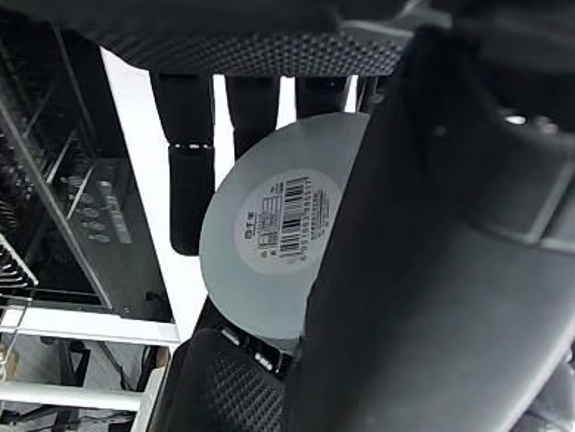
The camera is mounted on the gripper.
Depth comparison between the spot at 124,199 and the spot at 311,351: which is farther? the spot at 124,199
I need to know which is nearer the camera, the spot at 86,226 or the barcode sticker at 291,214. the barcode sticker at 291,214
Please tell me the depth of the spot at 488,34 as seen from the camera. 44 mm
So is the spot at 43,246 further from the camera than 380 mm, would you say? yes
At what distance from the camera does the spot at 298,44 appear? 83 mm
